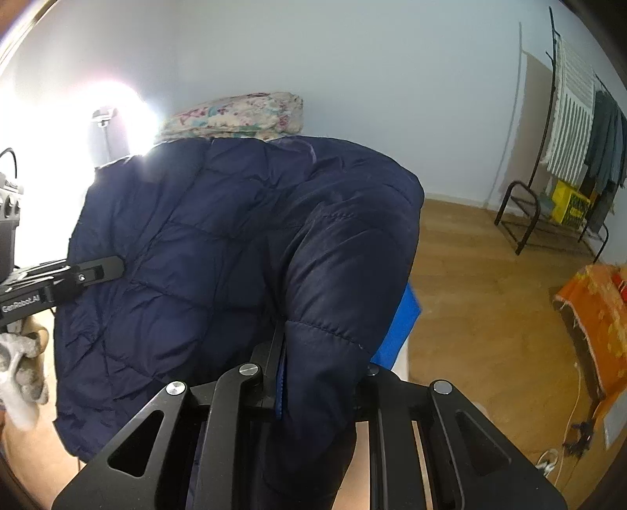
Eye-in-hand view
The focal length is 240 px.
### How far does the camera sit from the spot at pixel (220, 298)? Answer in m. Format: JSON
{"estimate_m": 0.140}

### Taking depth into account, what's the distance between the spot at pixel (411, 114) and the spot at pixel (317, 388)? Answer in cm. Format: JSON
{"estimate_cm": 147.3}

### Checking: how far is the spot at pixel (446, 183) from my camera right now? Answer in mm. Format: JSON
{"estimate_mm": 1359}

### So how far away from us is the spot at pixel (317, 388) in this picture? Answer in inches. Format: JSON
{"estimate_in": 3.0}

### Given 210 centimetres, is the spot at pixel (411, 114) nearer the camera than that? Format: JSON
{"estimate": true}

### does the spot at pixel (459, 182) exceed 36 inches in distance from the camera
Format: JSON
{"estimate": true}

